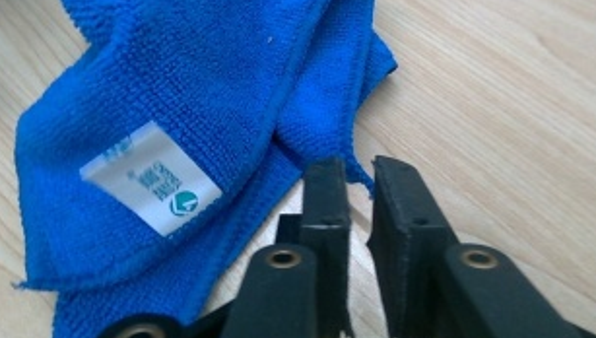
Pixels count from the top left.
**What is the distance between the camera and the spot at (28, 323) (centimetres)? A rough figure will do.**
13 cm

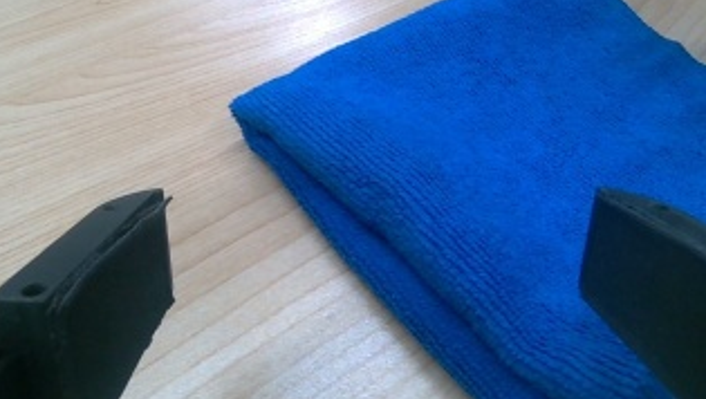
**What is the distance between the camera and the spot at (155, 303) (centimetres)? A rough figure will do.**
9 cm

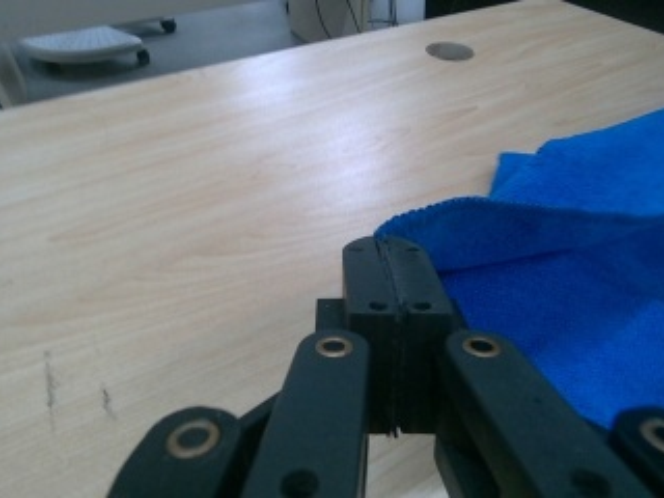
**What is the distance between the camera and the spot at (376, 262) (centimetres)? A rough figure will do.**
11 cm

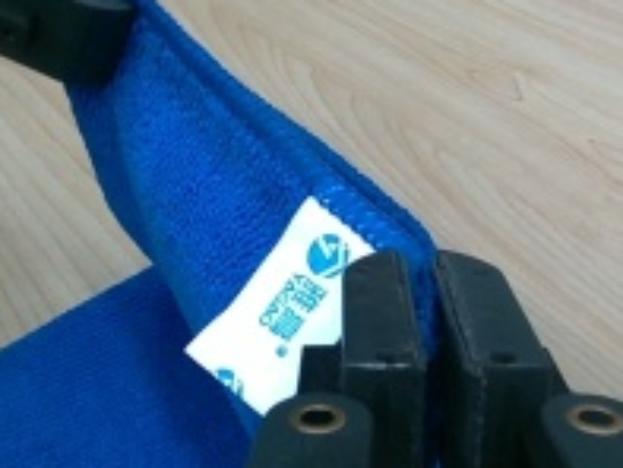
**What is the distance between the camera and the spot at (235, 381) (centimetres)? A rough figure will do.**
10 cm

